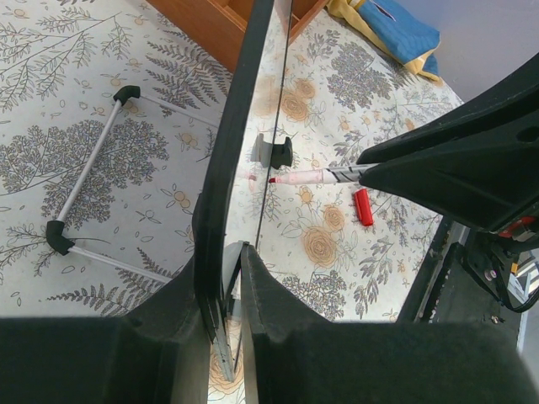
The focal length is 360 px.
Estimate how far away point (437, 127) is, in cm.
19.7
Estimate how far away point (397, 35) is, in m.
0.547
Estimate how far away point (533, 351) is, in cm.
42.9
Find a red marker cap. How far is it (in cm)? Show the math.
Position in the image: (363, 209)
Opposite edges: (359, 190), (367, 225)
Size in the image = √((367 − 359)² + (225 − 190)²) = 36 px
Physical size ≈ 4.0 cm
Depth = focal length × physical size / size in the image = 360 × 4.0 / 36 = 40.0 cm
